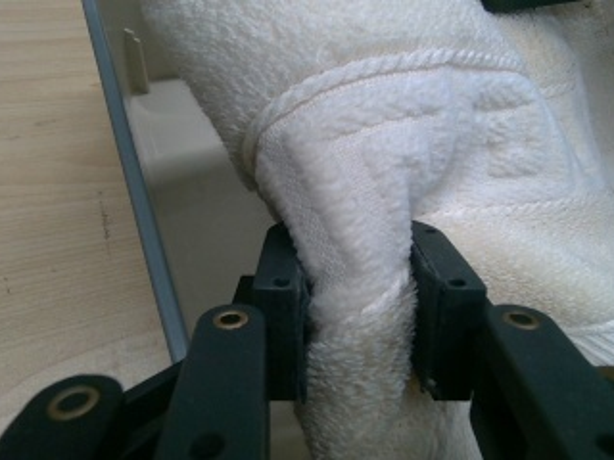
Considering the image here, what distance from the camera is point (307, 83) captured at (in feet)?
0.283

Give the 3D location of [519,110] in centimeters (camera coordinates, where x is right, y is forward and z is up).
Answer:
(6.4, 12.6, 3.6)

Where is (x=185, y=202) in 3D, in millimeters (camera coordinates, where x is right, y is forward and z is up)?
(-65, 221, 15)

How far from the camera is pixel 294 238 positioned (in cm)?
9.0

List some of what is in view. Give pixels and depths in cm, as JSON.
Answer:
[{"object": "towel", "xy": [401, 163], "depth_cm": 9.4}]

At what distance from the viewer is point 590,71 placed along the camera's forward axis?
0.539 feet

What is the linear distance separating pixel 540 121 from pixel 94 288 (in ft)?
0.623

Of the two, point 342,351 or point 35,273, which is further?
point 35,273

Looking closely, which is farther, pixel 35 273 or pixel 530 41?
pixel 35 273

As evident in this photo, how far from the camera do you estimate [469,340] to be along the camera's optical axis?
78mm

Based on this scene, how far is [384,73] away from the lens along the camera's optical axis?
9.3 cm

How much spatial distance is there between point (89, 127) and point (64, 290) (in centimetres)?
10.0

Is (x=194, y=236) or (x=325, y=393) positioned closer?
(x=325, y=393)

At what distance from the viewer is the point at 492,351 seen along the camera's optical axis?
0.067 metres

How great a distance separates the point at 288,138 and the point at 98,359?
0.470 feet

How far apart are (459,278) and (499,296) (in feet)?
0.151

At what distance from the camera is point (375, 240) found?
0.284ft

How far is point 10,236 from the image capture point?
194 millimetres
